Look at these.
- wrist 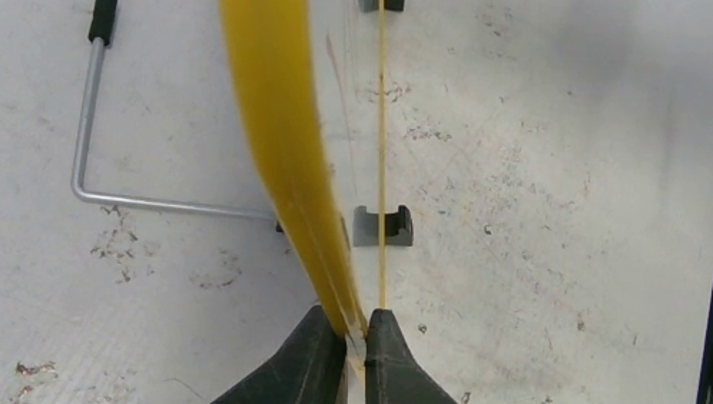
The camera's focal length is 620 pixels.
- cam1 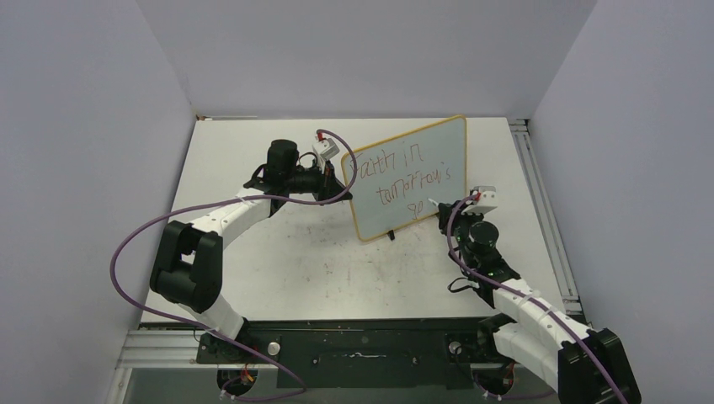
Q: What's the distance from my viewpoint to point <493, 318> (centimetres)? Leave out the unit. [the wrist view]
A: 34.8
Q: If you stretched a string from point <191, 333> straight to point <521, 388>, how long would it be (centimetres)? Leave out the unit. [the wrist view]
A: 18.2
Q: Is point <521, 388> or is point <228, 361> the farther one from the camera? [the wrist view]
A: point <521, 388>
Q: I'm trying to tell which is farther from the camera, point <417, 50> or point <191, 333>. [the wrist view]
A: point <417, 50>
